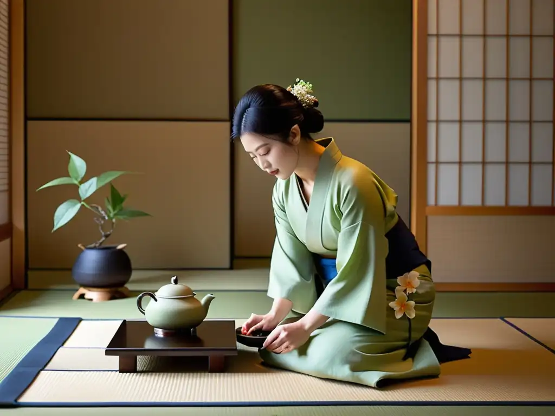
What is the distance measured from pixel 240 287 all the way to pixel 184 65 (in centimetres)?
160

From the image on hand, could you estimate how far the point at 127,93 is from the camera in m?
4.68

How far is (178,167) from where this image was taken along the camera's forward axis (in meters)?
4.75

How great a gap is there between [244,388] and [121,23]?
317 cm

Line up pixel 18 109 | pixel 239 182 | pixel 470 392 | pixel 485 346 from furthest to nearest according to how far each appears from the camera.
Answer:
1. pixel 239 182
2. pixel 18 109
3. pixel 485 346
4. pixel 470 392

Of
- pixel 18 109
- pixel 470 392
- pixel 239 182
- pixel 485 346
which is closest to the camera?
pixel 470 392

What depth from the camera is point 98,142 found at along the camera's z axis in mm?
4680

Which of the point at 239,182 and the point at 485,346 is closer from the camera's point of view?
the point at 485,346

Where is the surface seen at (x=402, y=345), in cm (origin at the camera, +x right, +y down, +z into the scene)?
(44, 49, 246)

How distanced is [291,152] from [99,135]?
2.62m

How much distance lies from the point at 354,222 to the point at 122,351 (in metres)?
0.88

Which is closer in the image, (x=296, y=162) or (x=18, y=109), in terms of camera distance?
(x=296, y=162)

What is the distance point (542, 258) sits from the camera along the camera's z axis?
429 centimetres

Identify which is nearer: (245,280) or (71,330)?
(71,330)

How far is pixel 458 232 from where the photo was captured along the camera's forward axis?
4.24 metres

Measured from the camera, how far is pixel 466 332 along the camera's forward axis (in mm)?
3082

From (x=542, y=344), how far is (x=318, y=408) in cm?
126

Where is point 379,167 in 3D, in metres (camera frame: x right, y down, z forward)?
(0.72, -0.28, 4.89)

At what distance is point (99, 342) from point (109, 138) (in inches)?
84.8

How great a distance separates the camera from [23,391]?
2.16m

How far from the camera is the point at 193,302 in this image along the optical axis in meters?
2.50

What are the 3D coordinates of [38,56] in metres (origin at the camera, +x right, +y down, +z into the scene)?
(-1.59, -1.01, 4.62)

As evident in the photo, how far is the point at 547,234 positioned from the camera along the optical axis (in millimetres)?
4277
